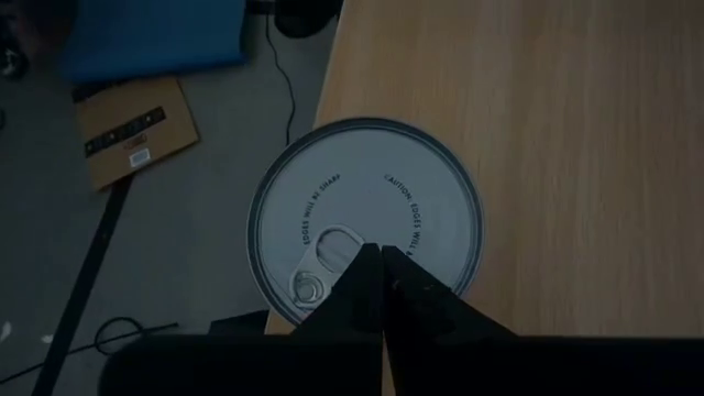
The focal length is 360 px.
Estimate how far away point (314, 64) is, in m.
1.408
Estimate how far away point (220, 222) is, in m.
1.256
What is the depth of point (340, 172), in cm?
12.5
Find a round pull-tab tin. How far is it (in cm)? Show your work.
Location: (365, 183)
Endpoints: (248, 234), (476, 194)
Apparent size = sqrt((476 - 248)^2 + (234 - 194)^2) = 231 px
Physical size: about 7.9 cm
Depth = focal length * physical size / apparent size = 360 * 7.9 / 231 = 12.3 cm
